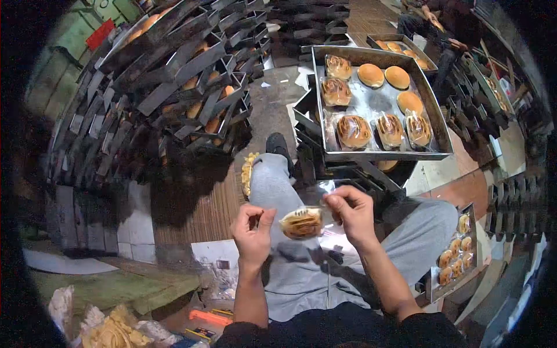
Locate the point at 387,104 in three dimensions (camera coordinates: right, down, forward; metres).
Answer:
(0.332, -0.230, 0.480)

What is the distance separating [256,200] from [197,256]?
84.0cm

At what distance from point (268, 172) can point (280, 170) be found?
57 millimetres

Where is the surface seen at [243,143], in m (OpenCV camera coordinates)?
(-0.266, -0.200, 1.089)

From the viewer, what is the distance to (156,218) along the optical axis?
3.440 feet

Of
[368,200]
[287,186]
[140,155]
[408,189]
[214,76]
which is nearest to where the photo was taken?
[368,200]

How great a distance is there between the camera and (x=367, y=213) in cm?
30.4

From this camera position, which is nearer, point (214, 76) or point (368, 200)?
point (368, 200)

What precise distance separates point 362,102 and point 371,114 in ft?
0.157

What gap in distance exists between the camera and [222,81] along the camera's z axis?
683 millimetres

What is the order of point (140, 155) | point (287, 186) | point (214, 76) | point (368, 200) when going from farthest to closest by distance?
point (140, 155)
point (214, 76)
point (287, 186)
point (368, 200)

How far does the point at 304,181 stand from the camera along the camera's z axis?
3.309 ft

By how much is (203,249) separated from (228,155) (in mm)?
619

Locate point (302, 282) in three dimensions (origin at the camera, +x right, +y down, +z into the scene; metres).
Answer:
(0.047, 0.297, 0.428)

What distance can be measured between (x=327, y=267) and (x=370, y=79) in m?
0.615

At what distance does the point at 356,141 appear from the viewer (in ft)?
1.409

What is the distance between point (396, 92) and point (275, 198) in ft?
1.791

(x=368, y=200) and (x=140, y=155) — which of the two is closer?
(x=368, y=200)

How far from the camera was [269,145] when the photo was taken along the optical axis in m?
1.004

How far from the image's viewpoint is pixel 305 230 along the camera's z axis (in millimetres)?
341

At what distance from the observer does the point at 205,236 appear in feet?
3.286

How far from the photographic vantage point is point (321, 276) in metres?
0.447
